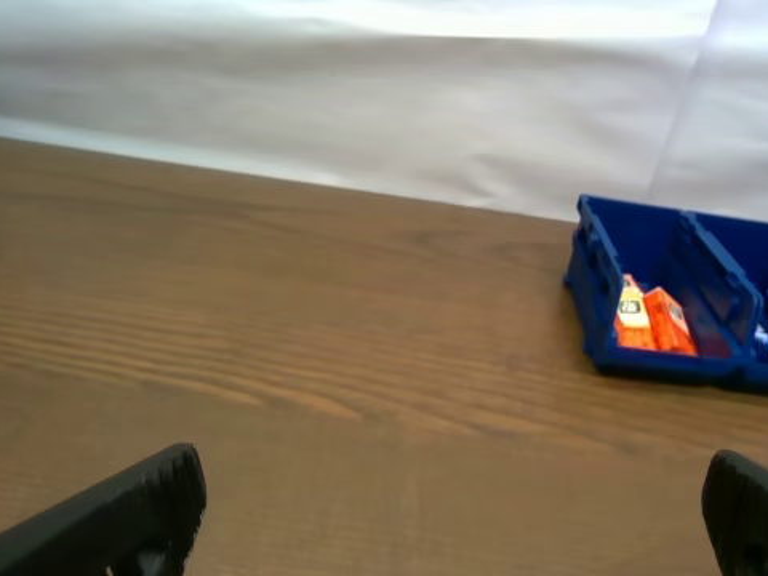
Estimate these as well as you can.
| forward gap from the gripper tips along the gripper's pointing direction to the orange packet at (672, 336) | 0.27 m. |
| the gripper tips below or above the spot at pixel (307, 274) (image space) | Below. |
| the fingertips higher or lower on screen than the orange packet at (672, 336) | Lower. |
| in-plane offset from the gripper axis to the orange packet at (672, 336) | Right 0.15 m, down 0.13 m. |
